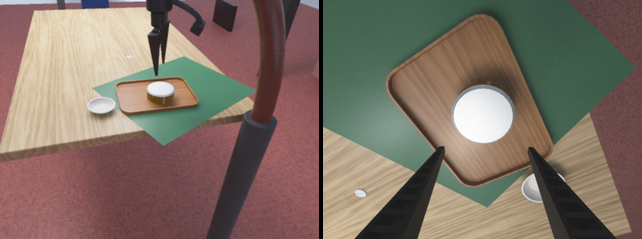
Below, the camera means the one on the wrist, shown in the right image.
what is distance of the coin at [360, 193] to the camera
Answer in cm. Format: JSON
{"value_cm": 31.8}
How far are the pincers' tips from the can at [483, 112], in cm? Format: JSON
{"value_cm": 6.5}
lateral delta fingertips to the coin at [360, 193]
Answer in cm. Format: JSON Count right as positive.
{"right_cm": -25.9}
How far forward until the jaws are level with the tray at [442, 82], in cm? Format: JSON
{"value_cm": 10.1}
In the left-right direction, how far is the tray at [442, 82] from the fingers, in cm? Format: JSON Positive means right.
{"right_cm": -6.3}
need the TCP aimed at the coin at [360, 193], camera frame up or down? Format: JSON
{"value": "down"}
